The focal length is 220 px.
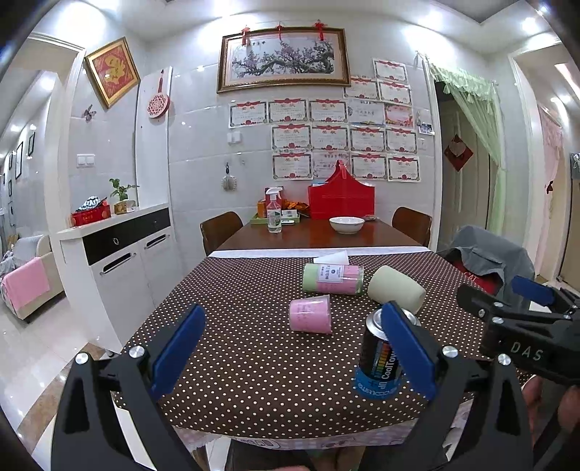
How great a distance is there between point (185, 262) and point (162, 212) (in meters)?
0.473

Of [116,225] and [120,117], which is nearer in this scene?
[116,225]

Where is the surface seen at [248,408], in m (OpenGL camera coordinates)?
(-0.054, -0.210, -0.220)

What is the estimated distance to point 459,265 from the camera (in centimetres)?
74.9

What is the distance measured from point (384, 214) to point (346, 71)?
1119 mm

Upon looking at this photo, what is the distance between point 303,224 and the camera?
125.0 cm

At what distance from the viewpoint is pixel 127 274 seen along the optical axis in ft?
3.486

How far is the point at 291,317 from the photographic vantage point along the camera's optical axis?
356 millimetres

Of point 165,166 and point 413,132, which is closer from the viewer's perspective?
point 413,132

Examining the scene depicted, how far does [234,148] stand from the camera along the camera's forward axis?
4.798 feet

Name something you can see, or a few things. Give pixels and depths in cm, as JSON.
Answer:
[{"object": "dark drink can", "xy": [381, 359], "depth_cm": 20.0}, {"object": "pale green cup", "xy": [397, 292], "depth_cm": 38.0}, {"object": "white cabinet", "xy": [120, 254], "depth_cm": 101.2}, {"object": "small pink cup", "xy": [311, 319], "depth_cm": 34.6}]

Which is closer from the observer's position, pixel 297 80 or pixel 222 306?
pixel 222 306

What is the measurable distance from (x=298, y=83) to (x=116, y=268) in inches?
66.35

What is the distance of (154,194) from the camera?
155.2 cm

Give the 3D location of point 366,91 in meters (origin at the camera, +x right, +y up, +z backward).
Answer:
(0.547, 1.109, -1.292)

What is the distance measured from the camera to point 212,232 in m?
1.047

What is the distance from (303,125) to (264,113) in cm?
28.9

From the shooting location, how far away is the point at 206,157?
1485 millimetres
